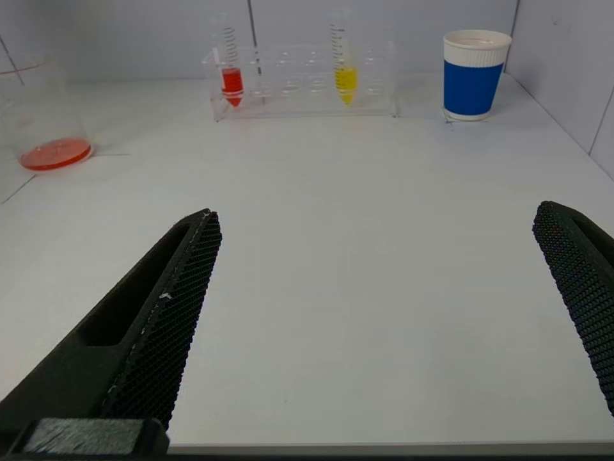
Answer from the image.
| depth reading for the spot at (114, 118) (millimeters) | 593 |
| camera-to-spot at (329, 118) distance (millimeters) | 541 |
| point-to-point distance the spot at (329, 118)–the spot at (319, 343) (millimeters) | 351 |
| viewer distance to the spot at (319, 343) (millimeters) | 266 |
| the spot at (573, 442) camera range (millimeters) | 199 |
| lens-to-spot at (178, 56) distance (millimeters) | 691 |
| the spot at (178, 56) ↔ the spot at (573, 442) distance (millimeters) | 713 |
| sensor-to-spot at (417, 287) distance (millimeters) | 296 |
